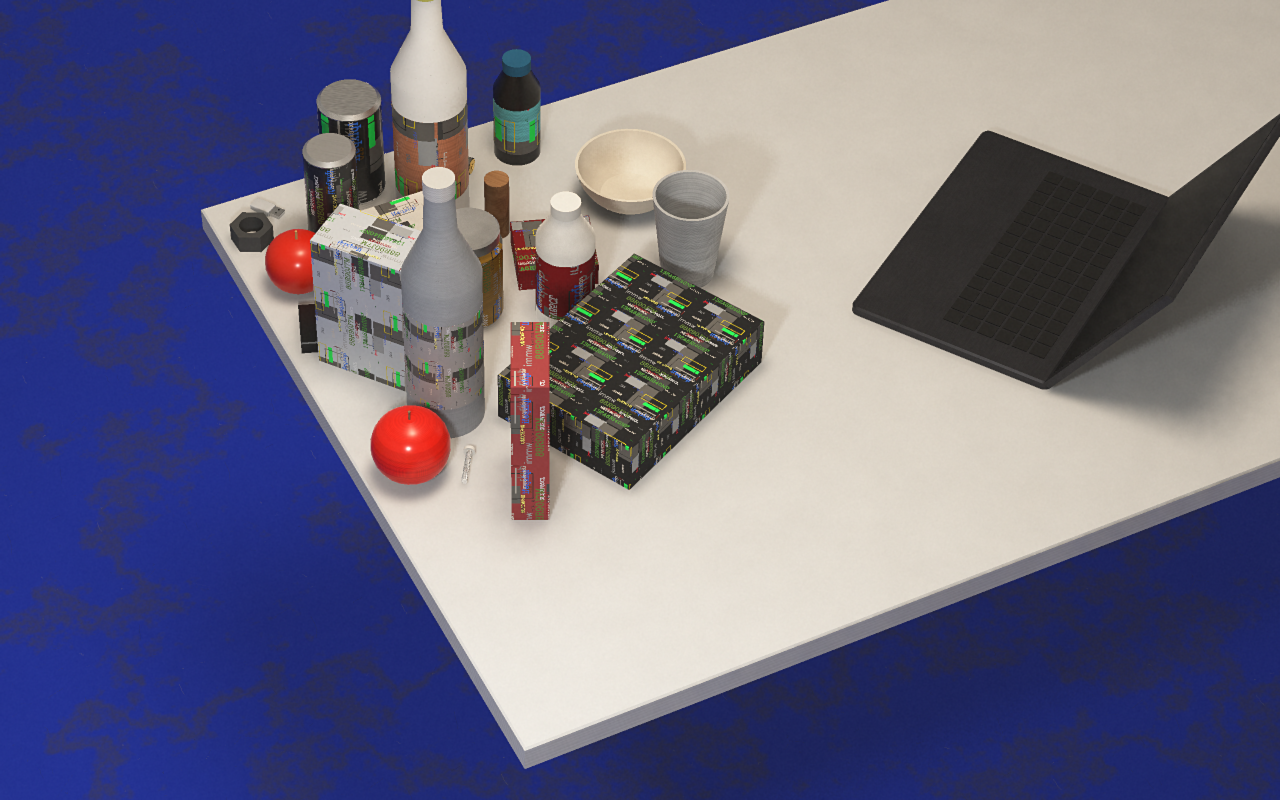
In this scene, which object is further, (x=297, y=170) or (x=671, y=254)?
(x=297, y=170)

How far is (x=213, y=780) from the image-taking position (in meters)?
3.482

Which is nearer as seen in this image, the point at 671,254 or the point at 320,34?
the point at 671,254

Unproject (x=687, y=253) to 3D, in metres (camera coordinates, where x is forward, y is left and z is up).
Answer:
(2.967, -0.048, 0.147)

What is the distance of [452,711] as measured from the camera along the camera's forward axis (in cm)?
356.3

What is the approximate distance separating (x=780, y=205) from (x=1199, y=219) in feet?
1.485

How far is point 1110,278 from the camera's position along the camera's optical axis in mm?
3021

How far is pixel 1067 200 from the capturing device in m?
3.104

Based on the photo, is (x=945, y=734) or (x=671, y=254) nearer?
(x=671, y=254)

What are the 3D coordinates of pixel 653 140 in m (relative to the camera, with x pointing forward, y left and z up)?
(3.118, -0.014, 0.274)

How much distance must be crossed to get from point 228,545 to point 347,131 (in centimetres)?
89.0

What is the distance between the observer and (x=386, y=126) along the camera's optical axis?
4.321 meters

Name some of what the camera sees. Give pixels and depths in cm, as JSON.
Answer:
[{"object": "nut", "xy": [251, 225], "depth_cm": 305.1}]

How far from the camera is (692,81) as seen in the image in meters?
3.245

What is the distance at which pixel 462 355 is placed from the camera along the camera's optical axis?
2.783 metres

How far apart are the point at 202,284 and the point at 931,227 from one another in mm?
1356

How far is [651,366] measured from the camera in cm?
285.0

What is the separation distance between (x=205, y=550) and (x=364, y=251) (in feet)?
3.387
